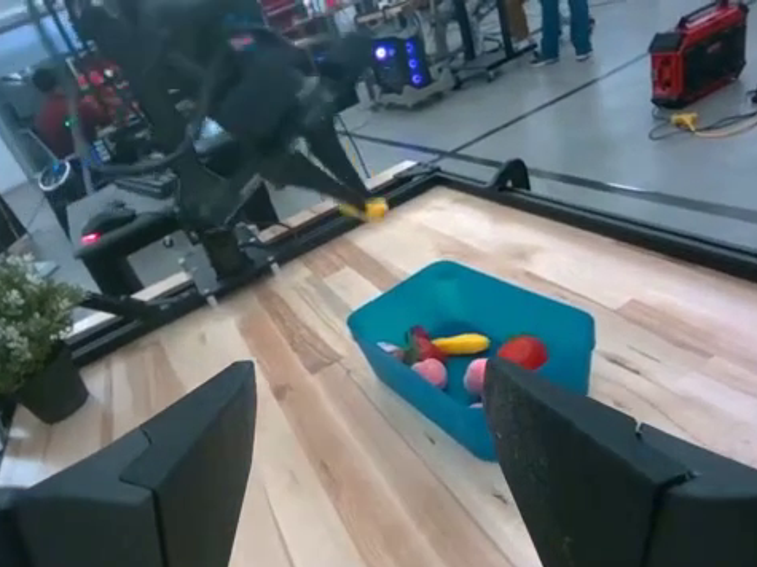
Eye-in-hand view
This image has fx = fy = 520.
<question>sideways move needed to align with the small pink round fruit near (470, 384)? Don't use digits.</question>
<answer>Right: eleven centimetres</answer>
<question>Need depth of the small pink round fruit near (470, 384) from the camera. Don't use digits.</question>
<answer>Forty-three centimetres</answer>
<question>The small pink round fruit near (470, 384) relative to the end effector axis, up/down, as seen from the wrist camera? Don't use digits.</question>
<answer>Down: seventeen centimetres</answer>
